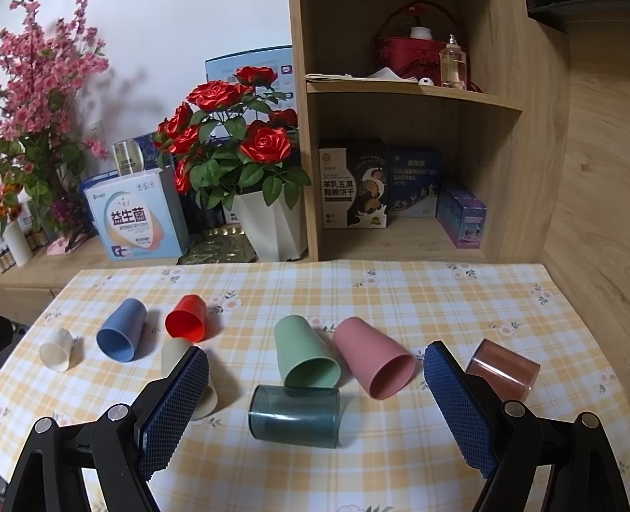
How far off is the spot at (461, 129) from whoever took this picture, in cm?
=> The depth is 71.5 cm.
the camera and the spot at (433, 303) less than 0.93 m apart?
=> yep
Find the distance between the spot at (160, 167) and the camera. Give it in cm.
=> The spot at (160, 167) sits about 63.7 cm away.
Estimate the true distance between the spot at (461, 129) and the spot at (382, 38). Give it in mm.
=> approx 333 mm
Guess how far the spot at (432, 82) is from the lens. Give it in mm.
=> 545 mm from the camera.
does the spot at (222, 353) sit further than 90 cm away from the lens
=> nope
